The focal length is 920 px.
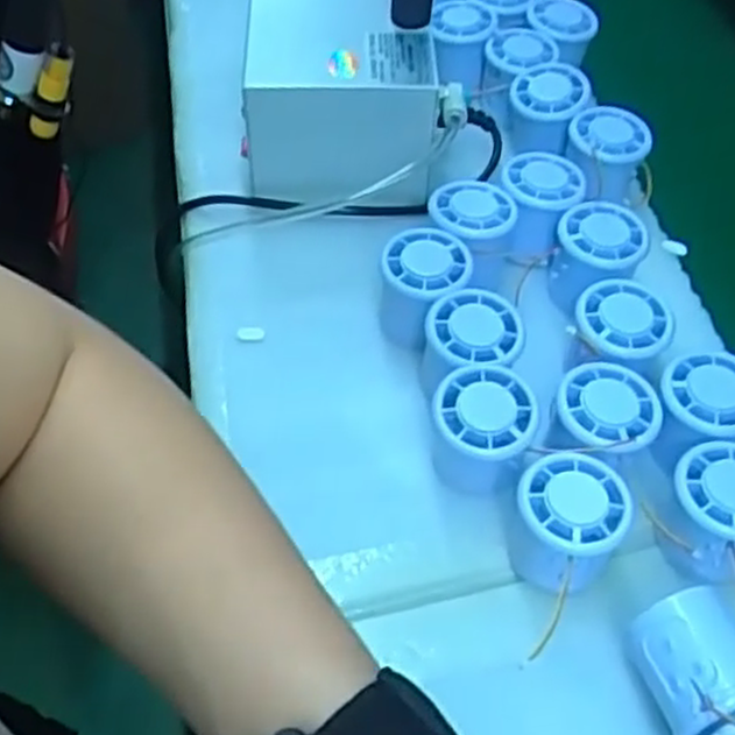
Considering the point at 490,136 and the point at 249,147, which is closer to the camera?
the point at 249,147

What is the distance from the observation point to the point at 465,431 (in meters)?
0.488

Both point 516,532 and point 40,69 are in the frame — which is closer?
point 516,532

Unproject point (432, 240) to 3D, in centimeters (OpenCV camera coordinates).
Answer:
(4.0, -7.9, 56.8)

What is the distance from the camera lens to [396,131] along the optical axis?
612mm

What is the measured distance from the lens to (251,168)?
2.141 feet

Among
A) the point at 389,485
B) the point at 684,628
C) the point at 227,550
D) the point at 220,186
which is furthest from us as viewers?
the point at 220,186

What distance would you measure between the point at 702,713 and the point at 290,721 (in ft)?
0.826

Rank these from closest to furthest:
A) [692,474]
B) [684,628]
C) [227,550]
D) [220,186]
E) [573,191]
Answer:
1. [227,550]
2. [684,628]
3. [692,474]
4. [573,191]
5. [220,186]

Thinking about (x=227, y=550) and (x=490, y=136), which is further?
(x=490, y=136)

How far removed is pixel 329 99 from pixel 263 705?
17.48 inches

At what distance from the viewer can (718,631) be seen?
434 millimetres

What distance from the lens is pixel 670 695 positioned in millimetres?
422

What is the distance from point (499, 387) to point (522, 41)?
1.168 ft

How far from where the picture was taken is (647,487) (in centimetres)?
50.9

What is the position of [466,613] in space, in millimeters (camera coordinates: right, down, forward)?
(52, 128, 483)

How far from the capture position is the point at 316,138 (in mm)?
622

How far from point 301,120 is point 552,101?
191 mm

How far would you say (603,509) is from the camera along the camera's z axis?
0.459 m

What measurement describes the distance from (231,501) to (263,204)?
0.400m

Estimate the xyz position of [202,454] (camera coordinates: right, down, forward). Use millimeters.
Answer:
(-49, 26, 274)

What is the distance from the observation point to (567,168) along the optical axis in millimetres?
616

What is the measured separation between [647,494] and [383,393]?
16.8cm
